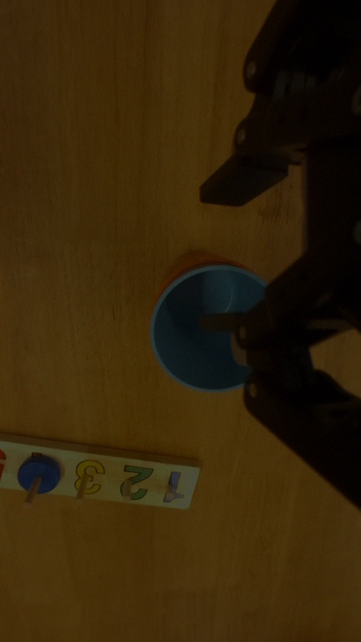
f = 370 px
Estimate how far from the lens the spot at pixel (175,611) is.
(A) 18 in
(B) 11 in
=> A
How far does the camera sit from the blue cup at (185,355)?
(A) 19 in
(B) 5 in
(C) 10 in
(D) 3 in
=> C
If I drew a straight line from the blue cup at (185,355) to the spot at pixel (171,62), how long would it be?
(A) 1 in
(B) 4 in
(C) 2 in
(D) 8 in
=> D
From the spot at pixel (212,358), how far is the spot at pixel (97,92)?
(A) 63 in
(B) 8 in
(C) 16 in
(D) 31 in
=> B
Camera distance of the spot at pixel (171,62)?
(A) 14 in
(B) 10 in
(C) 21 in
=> B
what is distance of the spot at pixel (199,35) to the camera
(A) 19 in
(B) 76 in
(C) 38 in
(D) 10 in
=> D
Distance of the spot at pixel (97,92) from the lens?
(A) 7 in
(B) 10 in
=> B
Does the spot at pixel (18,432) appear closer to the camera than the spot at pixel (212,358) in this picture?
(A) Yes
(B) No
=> B
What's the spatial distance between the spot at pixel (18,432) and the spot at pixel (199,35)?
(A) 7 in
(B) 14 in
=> B
